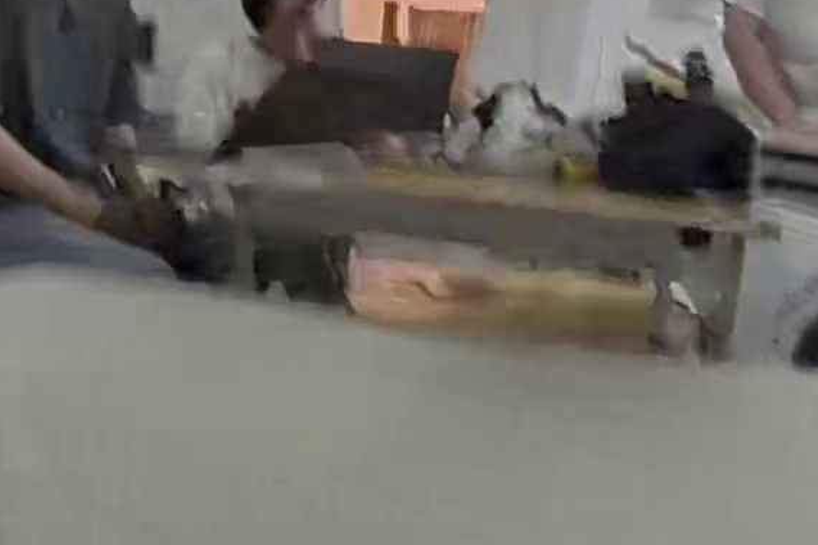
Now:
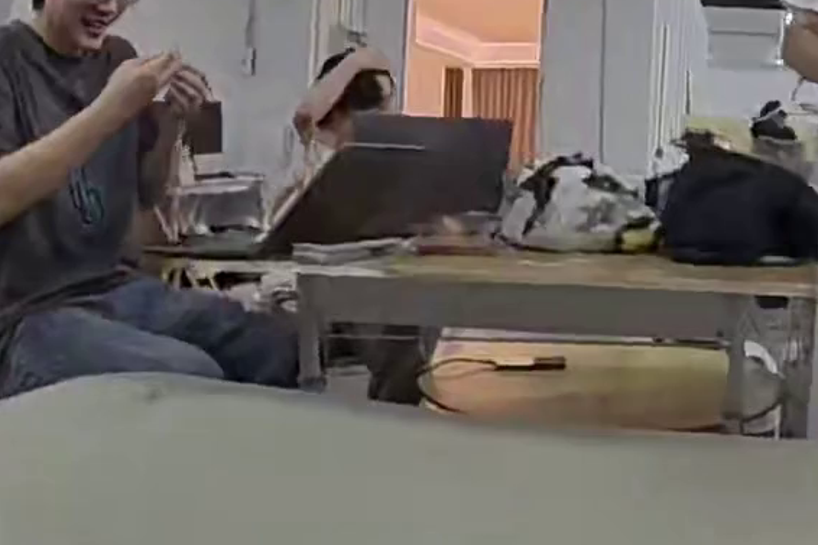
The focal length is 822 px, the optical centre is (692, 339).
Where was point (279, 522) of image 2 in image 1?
[231, 410]
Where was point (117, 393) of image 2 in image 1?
[61, 293]
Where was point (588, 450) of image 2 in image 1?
[525, 364]
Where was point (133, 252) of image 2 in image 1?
[93, 153]
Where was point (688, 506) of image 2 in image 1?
[622, 416]
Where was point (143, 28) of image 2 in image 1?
out of view
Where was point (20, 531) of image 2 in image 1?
out of view
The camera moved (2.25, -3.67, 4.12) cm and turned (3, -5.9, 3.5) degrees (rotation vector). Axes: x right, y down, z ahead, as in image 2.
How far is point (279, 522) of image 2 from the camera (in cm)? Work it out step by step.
In image 1: (231, 410)
Lens distortion: too large to triangulate
Estimated depth ≈ 61.9 cm
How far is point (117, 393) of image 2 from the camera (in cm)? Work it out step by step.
In image 1: (61, 293)
Lens distortion: too large to triangulate
Estimated depth ≈ 90.8 cm
